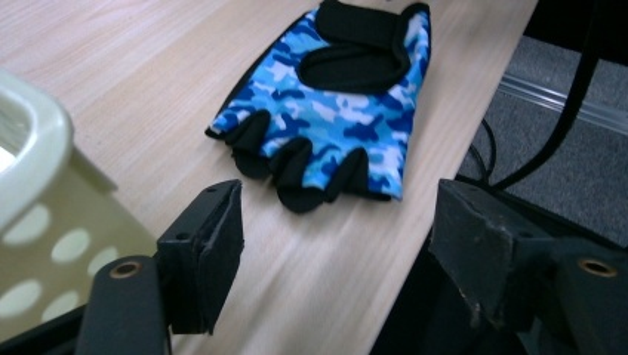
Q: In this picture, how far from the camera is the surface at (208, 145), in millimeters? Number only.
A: 165
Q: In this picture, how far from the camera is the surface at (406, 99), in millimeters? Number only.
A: 143
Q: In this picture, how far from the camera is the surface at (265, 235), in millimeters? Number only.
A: 140
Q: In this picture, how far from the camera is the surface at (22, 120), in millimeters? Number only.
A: 71
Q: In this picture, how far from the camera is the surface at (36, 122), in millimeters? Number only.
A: 64
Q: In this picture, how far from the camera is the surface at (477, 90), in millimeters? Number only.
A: 186
